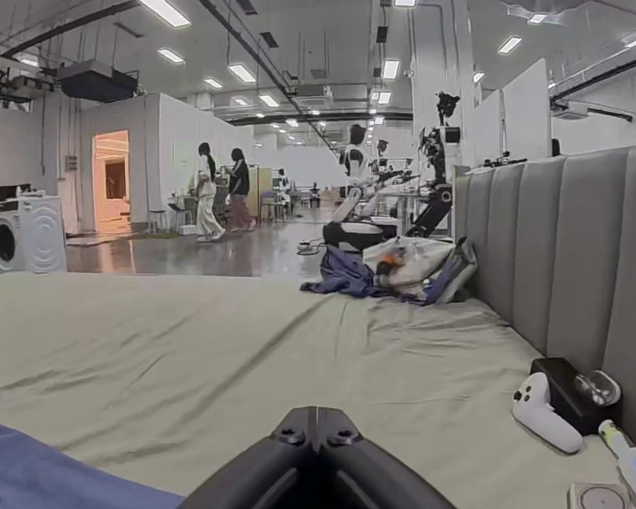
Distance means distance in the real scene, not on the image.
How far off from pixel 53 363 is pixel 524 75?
3370 millimetres

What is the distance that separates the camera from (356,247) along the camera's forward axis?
172.48 inches

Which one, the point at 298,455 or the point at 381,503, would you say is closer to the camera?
the point at 381,503

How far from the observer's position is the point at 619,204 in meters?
0.37

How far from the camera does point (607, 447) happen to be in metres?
0.30

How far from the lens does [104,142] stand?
668.8cm

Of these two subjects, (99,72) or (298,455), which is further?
(99,72)

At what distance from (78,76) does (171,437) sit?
25.416 ft

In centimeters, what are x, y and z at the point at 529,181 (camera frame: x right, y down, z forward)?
(41.0, -14.4, 62.2)

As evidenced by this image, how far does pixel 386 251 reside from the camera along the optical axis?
1084 millimetres

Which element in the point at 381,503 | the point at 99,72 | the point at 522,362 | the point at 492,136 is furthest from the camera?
the point at 99,72

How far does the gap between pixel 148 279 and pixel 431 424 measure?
3.648 ft

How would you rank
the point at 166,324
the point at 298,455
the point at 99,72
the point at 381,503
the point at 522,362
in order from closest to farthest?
the point at 381,503 → the point at 298,455 → the point at 522,362 → the point at 166,324 → the point at 99,72

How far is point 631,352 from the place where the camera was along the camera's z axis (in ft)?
1.07

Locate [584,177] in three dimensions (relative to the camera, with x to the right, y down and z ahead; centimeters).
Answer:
(40.0, -11.7, 44.5)

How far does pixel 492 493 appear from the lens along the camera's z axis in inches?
10.92

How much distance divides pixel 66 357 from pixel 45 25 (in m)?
7.13

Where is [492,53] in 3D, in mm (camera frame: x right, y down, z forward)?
(3614, -4165, 6249)

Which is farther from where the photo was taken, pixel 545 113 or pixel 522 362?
pixel 545 113

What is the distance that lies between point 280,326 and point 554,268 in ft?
1.83

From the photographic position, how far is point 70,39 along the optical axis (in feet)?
17.63

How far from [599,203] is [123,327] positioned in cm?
93.2

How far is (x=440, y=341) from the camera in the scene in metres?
0.65
